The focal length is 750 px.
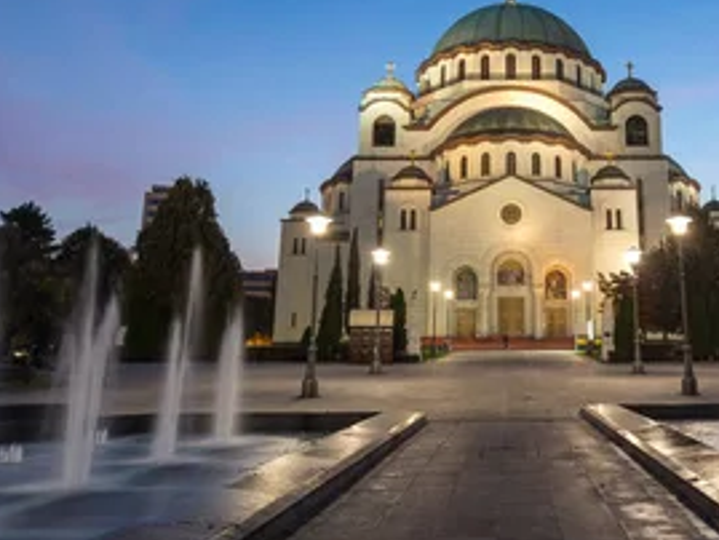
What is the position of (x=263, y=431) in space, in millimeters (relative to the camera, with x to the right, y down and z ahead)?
(-1313, 2397, 12169)

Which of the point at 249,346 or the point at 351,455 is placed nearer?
the point at 351,455

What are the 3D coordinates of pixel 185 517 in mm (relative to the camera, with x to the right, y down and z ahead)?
(-1072, 1610, 5504)

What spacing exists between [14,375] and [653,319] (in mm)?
27679

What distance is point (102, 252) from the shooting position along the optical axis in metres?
51.6

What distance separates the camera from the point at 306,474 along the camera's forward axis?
680 centimetres

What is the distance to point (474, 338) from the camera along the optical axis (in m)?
45.8

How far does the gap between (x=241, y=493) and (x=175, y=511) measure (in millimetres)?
467

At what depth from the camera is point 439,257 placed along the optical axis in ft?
155

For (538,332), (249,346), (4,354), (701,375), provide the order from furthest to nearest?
(249,346) > (538,332) > (4,354) > (701,375)

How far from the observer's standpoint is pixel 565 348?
43.1 m

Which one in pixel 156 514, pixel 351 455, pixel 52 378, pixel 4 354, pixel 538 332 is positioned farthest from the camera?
pixel 538 332

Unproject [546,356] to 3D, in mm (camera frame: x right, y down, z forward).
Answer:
(9264, 4259, 35985)

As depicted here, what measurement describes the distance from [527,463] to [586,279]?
38670mm

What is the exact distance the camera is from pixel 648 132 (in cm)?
5095

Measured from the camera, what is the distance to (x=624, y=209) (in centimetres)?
4416

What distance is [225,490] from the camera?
644 centimetres

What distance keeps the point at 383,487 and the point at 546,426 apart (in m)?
4.82

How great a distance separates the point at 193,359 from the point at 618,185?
86.2 ft

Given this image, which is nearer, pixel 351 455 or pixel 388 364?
pixel 351 455

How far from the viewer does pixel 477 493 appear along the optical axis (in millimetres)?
6709

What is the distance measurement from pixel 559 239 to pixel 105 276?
27.5 m

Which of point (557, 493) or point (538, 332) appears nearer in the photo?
point (557, 493)
